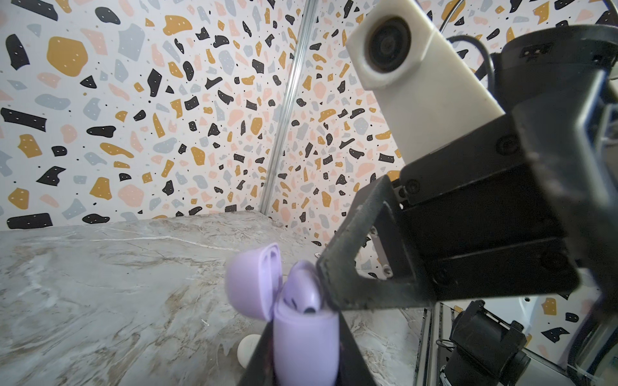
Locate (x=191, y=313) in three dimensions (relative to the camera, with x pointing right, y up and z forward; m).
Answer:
(-0.188, -0.173, 0.363)

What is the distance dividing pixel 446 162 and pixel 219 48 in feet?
2.40

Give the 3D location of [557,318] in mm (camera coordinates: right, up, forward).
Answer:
(621, -262, 531)

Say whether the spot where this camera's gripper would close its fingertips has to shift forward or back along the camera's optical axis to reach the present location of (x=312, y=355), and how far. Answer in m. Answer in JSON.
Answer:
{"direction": "back", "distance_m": 0.034}

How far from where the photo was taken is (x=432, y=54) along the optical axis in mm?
103

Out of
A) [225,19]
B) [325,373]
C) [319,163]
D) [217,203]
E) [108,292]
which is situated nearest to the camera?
[325,373]

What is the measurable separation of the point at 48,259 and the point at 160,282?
186 millimetres

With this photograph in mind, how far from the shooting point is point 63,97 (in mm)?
431

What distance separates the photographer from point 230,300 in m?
0.07

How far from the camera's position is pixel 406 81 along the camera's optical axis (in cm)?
11.3

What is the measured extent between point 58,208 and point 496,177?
2.409 feet

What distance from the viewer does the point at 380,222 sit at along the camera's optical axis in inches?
4.51

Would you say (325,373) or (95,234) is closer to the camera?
(325,373)

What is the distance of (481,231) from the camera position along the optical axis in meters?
0.10

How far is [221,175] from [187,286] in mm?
449

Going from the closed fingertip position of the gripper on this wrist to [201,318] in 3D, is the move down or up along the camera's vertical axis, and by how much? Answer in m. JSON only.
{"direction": "down", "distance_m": 0.127}

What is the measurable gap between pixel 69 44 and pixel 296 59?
659 mm

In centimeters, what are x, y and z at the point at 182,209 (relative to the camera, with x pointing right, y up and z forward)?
(-39.8, -1.8, 70.6)

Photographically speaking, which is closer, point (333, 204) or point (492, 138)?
point (492, 138)

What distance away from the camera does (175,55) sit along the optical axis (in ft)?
1.81

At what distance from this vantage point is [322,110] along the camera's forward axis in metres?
0.86

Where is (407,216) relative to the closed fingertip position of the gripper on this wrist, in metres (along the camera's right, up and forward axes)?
(0.060, 0.044, 0.030)

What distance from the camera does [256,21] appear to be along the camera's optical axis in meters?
0.69

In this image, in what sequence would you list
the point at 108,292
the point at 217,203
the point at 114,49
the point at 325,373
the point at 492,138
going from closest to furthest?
the point at 325,373, the point at 492,138, the point at 108,292, the point at 114,49, the point at 217,203

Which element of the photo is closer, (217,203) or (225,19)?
(225,19)

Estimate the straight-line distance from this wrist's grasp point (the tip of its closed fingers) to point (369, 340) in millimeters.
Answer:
411

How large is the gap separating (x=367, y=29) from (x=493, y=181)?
92 millimetres
